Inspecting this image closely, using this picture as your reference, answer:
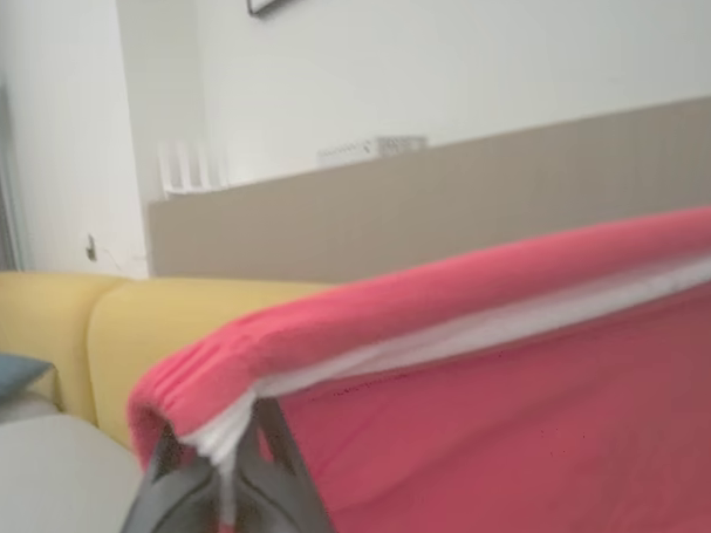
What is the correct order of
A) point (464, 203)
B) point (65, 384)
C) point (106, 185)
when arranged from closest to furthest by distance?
1. point (464, 203)
2. point (65, 384)
3. point (106, 185)

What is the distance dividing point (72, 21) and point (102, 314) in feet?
4.060

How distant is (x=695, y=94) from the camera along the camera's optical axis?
97.0cm

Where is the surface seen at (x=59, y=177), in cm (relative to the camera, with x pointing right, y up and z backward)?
(-124.1, 39.4, -228.1)

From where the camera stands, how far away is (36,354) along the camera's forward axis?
1.694 m

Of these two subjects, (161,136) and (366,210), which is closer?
(366,210)

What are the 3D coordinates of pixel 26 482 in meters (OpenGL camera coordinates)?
(-0.594, -0.391, -0.910)

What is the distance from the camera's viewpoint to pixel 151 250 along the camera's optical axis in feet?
5.531

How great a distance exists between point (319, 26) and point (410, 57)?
0.315 metres

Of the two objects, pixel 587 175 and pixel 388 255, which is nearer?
pixel 587 175

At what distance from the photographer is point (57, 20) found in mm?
2071

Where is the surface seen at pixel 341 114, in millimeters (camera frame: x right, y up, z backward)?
(-42, 370, -1486)

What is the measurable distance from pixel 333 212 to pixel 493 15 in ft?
1.499

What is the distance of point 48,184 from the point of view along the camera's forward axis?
7.939 ft

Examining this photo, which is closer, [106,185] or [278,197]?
[278,197]

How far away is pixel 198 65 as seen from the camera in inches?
74.39

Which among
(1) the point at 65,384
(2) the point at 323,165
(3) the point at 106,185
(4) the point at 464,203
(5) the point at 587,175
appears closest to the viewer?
(5) the point at 587,175

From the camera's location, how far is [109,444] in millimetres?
1152

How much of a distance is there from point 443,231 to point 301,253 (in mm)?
352

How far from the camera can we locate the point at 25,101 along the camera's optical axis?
2529 millimetres

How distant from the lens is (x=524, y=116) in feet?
3.799

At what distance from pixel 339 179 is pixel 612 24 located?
48.4 cm

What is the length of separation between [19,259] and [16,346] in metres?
1.347
